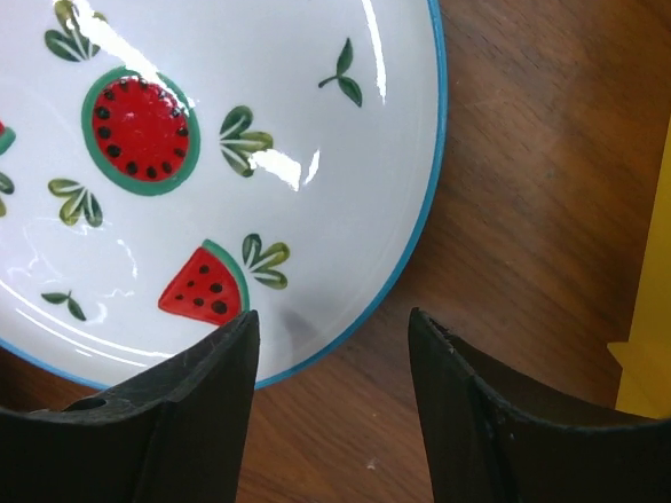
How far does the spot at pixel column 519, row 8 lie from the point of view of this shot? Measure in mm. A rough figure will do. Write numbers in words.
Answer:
One hundred thirty-two millimetres
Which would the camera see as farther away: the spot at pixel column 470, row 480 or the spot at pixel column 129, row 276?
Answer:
The spot at pixel column 129, row 276
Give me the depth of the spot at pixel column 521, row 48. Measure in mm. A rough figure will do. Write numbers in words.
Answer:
One hundred thirty-five millimetres
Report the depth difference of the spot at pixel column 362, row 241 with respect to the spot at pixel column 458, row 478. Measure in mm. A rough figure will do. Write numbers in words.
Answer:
Sixty-four millimetres
